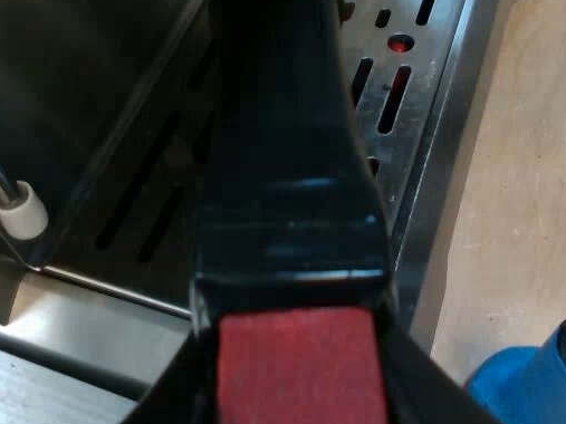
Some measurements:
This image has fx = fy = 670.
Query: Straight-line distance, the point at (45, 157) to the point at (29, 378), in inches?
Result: That's roughly 2.7 in.
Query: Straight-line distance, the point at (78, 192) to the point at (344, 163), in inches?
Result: That's roughly 6.5 in.
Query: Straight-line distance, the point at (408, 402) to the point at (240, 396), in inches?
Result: That's roughly 0.7 in.
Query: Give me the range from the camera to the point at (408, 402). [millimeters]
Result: I'd estimate 75 mm.
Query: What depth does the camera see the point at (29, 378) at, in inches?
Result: That's 8.2 in.
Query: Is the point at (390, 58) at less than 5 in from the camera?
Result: No
